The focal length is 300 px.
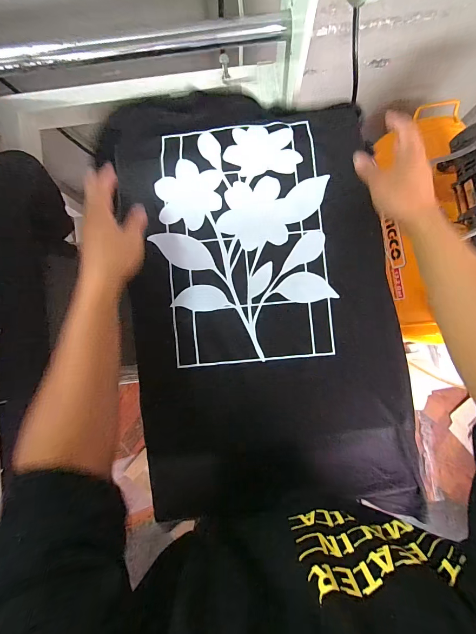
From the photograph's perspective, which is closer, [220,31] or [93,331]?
[93,331]

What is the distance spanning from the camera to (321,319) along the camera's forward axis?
1.468ft

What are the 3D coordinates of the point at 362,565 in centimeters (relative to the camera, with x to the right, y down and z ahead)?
(10.6, 20.8, 26.6)

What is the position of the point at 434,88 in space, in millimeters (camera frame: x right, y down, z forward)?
(570, -666, 794)

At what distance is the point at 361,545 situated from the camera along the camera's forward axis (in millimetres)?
284

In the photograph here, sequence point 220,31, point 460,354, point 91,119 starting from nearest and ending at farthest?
point 460,354 < point 220,31 < point 91,119

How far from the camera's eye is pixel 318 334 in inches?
17.63

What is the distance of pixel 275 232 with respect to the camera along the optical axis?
450 millimetres

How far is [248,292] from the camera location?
0.453 meters

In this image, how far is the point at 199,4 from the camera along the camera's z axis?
1.674 feet

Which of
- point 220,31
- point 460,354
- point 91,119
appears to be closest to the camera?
point 460,354

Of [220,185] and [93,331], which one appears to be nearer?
[93,331]

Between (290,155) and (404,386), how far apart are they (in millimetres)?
396

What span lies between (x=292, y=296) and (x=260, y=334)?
0.074 metres

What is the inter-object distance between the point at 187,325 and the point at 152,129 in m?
0.338

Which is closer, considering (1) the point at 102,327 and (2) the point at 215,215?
(1) the point at 102,327

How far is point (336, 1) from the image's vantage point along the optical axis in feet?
1.747

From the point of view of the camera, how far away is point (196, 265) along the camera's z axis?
0.459 meters

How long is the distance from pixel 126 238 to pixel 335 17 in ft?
2.095

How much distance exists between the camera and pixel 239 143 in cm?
45.6

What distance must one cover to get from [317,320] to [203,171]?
0.951ft

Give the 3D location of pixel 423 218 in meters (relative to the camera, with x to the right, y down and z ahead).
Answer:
(0.216, -0.115, 0.329)

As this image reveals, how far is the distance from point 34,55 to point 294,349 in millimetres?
569
